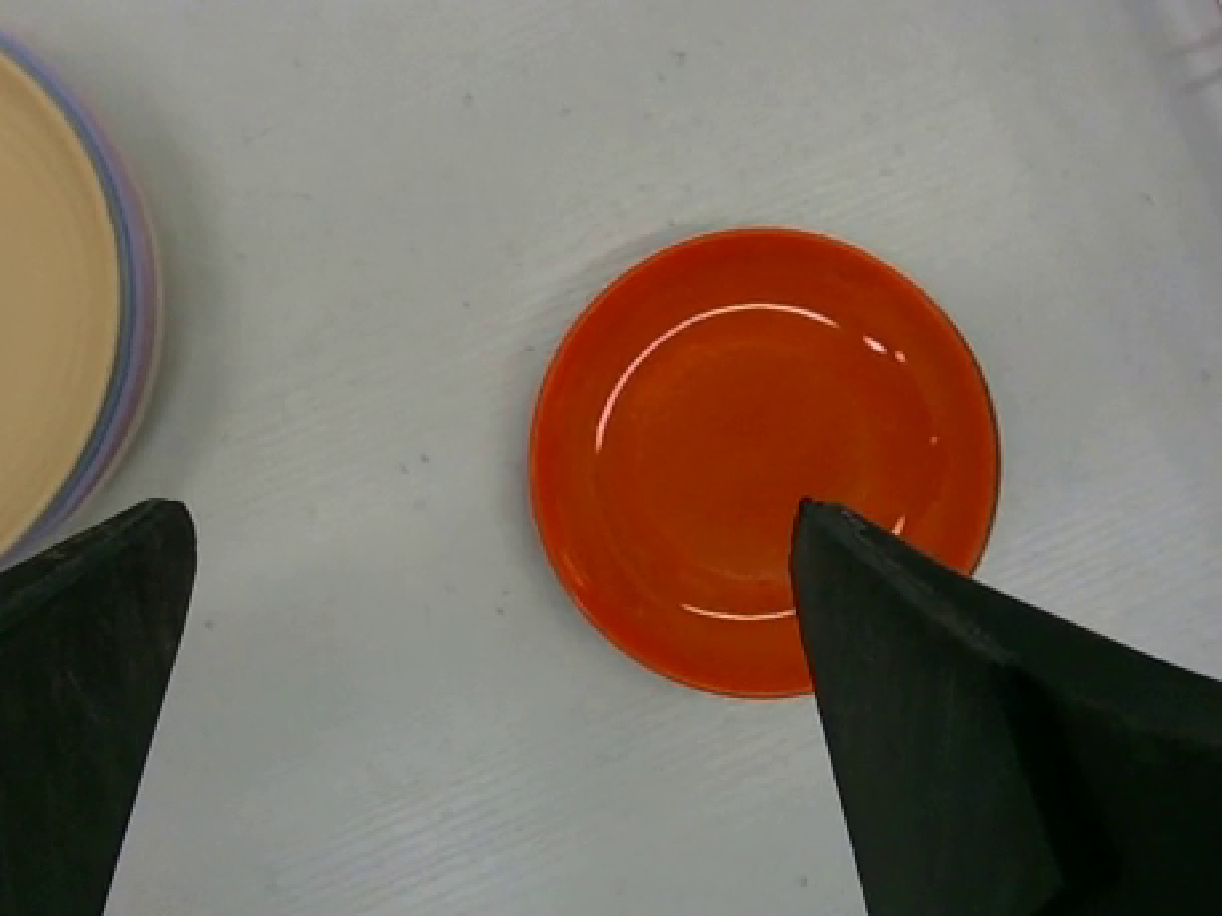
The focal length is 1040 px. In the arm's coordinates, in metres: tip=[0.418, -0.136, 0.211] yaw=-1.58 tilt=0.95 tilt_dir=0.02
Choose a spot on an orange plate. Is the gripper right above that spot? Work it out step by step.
Orange plate: at (762, 451)
Spot straight below the gripper: (535, 496)
Offset right in the picture ≈ 0.075 m
Offset up in the picture ≈ 0.015 m
Picture right, in the arm's axes = (cos(yaw), sin(yaw)) = (cos(-1.58), sin(-1.58)) = (-0.009, -1.000)
Picture up, in the arm's axes = (-sin(yaw), cos(yaw)) = (1.000, -0.009)
Move = offset right · picture right + offset up · picture up = 0.075 · (-0.009, -1.000) + 0.015 · (1.000, -0.009) = (0.014, -0.075) m
New position = tip + move = (0.418, -0.136) + (0.014, -0.075) = (0.432, -0.211) m
Length of the move = √(0.014² + (-0.075)²) = 0.076 m
Lined up (within 0.02 m)? 0.076 ≥ 0.02, so no
